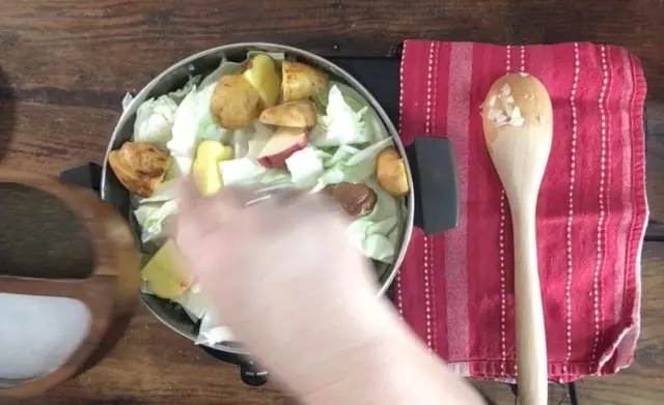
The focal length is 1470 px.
The golden potato piece at (x=139, y=167) appears at a camera distance of 122 centimetres.
The estimated depth of the red striped towel at (x=568, y=208) from the camera is 128 centimetres.
The camera depth at the stainless steel pot at (x=206, y=67) is 128 centimetres.
From the lens, pixel (x=601, y=23) is about 131 centimetres away.
A straight line from the golden potato piece at (x=139, y=167) to pixel (x=400, y=96) would be 24 centimetres long.
The z-distance from the camera to the pot rim at (x=299, y=54) is 124 centimetres.
Going straight from the red striped towel at (x=568, y=208) to the stainless steel pot at (x=206, y=67) covers 34 centimetres.
In this image, the depth of pixel (x=203, y=318) is roughly 123 centimetres.
